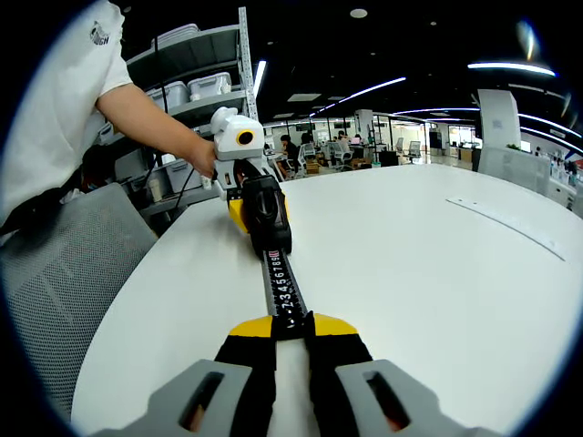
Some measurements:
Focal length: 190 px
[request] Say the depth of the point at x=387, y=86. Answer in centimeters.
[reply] 360.5 centimeters
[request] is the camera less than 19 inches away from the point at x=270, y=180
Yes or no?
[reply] Yes
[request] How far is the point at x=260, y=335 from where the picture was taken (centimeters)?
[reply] 8.4 centimeters
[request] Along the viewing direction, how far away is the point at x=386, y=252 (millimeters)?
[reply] 185 millimeters
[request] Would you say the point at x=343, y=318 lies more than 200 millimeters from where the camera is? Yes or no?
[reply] No
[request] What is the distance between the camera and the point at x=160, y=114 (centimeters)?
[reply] 25.6 centimeters
